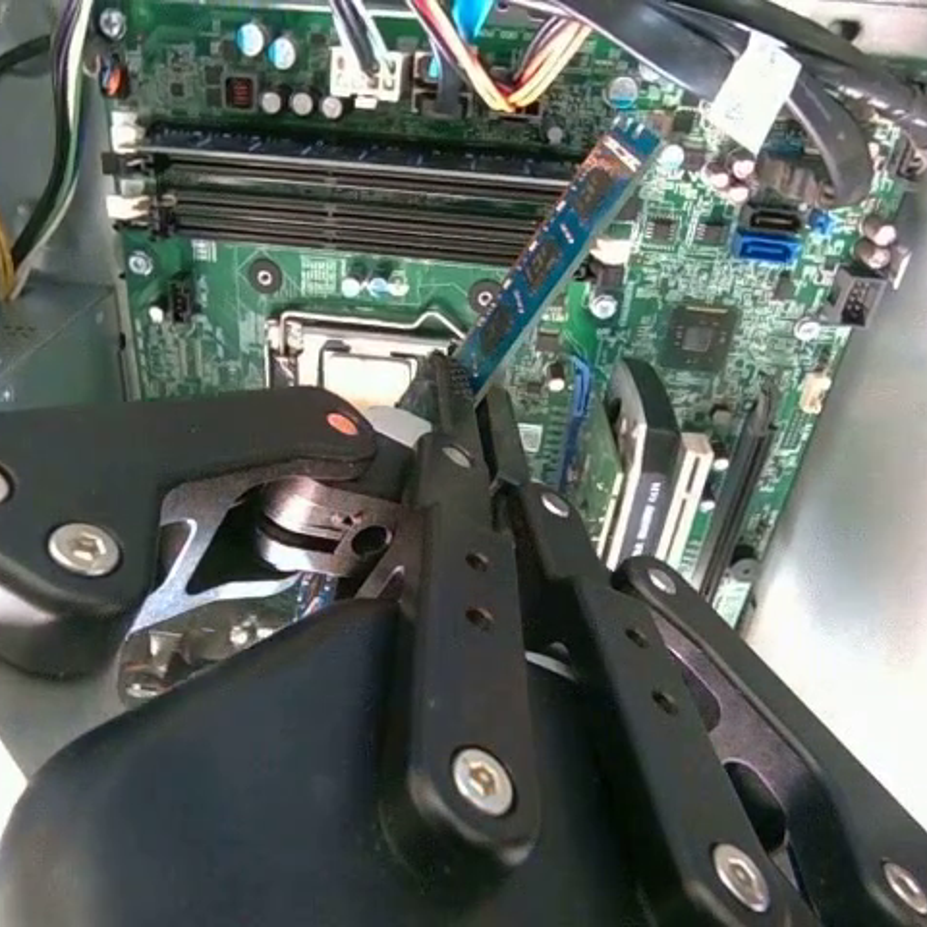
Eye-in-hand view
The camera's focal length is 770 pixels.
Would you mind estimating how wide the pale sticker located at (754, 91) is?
About 1.4 centimetres.

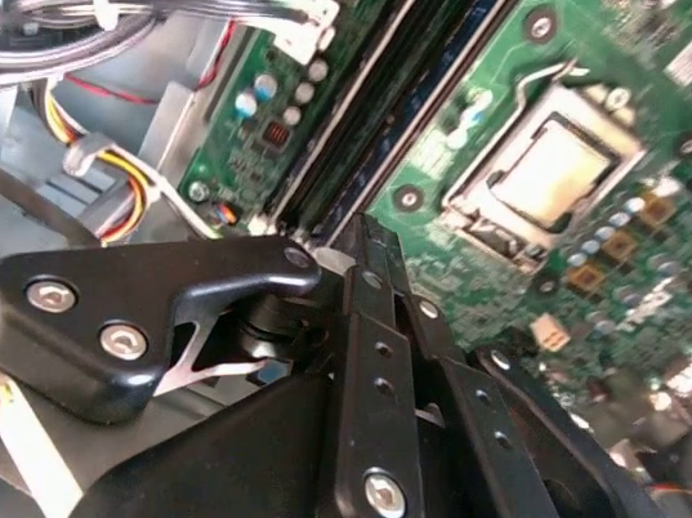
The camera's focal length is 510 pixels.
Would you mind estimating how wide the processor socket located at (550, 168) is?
About 6.7 centimetres.

